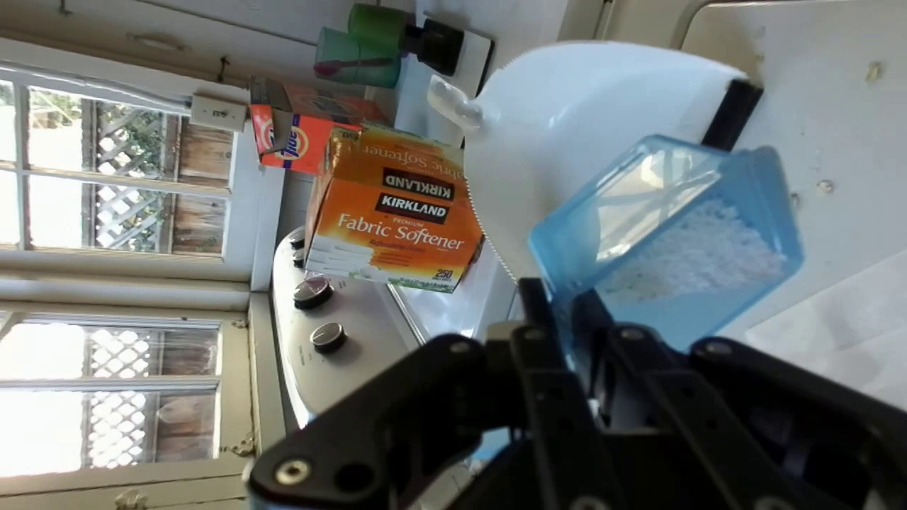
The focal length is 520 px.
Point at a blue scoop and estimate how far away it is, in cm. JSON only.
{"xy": [684, 319], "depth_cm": 16.6}
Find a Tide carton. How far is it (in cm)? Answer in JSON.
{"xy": [305, 132], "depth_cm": 84.5}
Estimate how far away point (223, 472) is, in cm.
85.6
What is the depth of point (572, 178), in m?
0.45
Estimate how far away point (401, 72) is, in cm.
92.9
